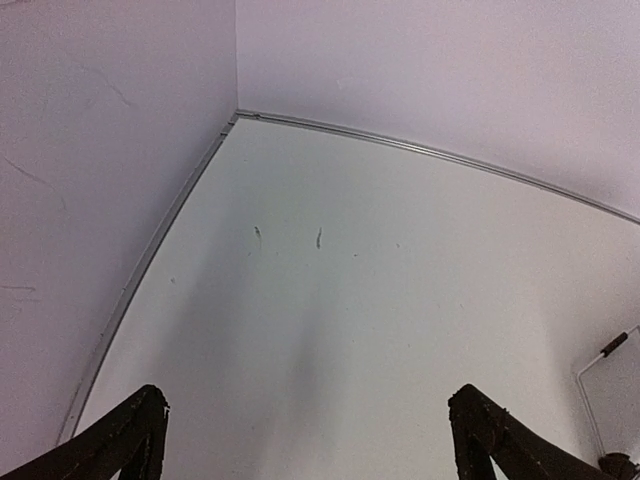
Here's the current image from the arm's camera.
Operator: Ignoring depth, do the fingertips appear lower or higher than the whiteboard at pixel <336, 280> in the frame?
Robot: lower
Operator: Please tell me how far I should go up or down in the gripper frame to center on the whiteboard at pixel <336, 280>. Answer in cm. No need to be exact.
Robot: down by 9 cm
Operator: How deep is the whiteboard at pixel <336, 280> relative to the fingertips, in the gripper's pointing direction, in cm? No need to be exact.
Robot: 21 cm
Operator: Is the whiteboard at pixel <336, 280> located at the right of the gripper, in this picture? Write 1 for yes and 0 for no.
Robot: 1
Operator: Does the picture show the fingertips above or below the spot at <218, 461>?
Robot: above
